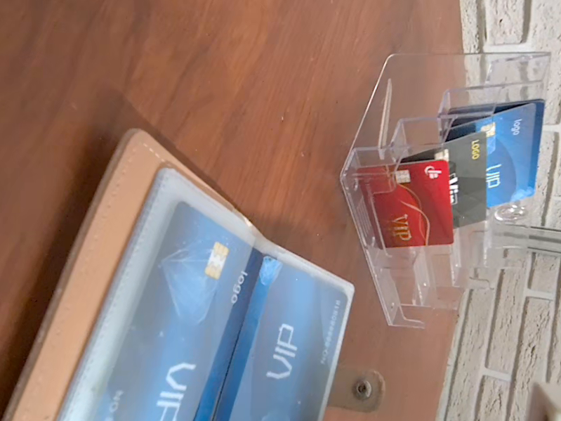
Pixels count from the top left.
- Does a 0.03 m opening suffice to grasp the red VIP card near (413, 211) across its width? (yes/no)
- no
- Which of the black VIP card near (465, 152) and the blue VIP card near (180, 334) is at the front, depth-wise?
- the blue VIP card
